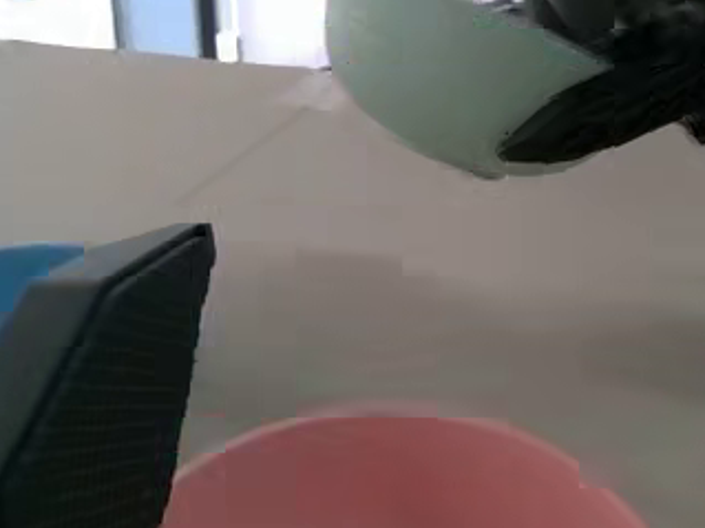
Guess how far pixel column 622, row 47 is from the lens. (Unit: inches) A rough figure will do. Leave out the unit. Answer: 11
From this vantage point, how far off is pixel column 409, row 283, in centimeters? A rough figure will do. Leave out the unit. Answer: 44
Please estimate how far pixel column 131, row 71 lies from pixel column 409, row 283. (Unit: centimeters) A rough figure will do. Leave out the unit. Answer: 47
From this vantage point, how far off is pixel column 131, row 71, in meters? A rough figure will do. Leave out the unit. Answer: 0.80
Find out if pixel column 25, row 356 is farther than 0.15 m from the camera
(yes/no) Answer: no
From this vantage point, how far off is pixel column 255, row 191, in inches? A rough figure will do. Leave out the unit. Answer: 22
